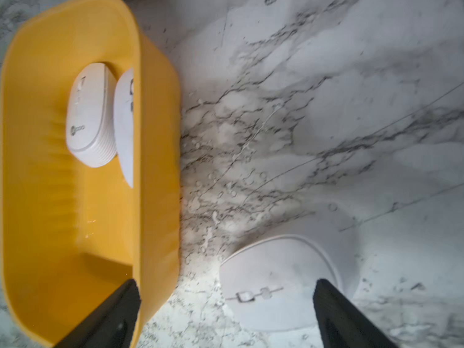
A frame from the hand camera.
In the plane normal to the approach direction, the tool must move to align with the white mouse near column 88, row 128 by 0.13 meters to the left and 0.04 meters up.
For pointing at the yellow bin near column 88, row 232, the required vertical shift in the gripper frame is down.
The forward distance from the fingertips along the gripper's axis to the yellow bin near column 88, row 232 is 0.12 meters.
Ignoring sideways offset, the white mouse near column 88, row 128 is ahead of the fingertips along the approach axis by 0.13 meters.
